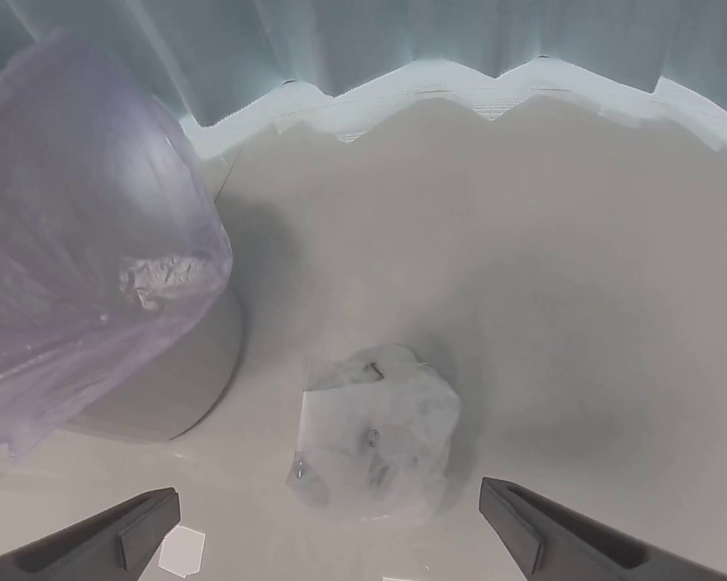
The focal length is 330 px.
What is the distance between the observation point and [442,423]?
17.7 cm

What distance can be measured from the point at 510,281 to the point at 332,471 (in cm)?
19.7

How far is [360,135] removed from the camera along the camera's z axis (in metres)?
0.41

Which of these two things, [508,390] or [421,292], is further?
[421,292]

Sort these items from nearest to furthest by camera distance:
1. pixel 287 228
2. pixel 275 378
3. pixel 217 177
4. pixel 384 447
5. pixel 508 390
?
pixel 384 447 → pixel 508 390 → pixel 275 378 → pixel 287 228 → pixel 217 177

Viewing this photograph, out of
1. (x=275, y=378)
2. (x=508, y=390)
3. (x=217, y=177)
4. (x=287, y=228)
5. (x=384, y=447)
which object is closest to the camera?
(x=384, y=447)

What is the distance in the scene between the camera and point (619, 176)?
29.6cm

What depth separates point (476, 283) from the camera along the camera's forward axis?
0.842 ft

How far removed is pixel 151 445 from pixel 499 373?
28.5 centimetres

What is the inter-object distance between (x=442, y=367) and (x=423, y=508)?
0.312 ft

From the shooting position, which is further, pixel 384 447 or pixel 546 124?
pixel 546 124

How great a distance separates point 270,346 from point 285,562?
164 mm

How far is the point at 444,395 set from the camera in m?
0.18

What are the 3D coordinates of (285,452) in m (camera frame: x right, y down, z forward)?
(-0.054, 0.113, 0.209)

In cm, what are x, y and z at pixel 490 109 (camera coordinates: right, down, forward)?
(16.7, -23.7, 39.6)

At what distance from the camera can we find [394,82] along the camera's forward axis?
0.47m

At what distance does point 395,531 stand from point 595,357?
0.18 m

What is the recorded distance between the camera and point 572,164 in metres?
0.32

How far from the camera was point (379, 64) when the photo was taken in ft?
1.39

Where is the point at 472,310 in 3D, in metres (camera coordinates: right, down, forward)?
(0.083, 0.014, 0.244)

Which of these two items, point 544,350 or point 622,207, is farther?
point 622,207

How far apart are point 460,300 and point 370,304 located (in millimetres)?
71

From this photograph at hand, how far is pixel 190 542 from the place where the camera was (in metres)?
0.18
